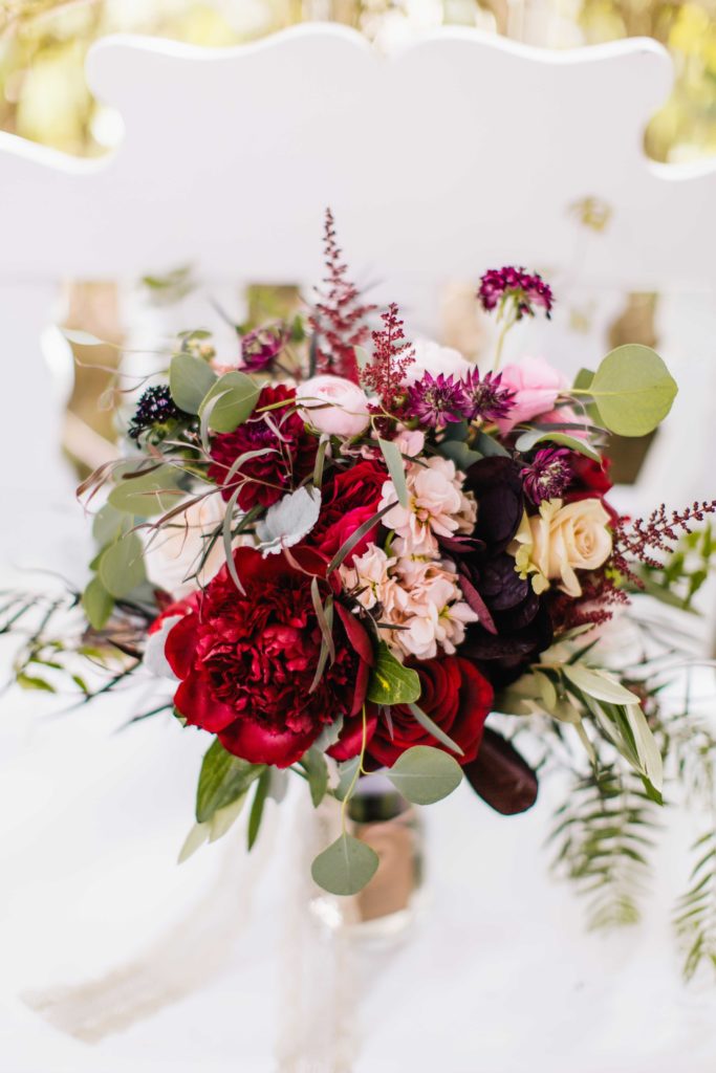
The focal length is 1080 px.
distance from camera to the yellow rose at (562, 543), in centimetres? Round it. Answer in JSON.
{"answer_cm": 51}
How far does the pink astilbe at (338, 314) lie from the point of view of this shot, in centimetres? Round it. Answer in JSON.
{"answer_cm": 58}
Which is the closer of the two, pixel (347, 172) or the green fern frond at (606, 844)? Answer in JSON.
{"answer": "green fern frond at (606, 844)"}
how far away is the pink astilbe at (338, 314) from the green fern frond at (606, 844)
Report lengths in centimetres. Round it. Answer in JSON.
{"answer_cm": 39}
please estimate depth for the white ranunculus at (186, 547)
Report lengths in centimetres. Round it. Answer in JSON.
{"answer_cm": 56}
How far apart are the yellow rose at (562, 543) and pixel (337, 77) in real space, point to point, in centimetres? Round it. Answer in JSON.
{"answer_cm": 46}
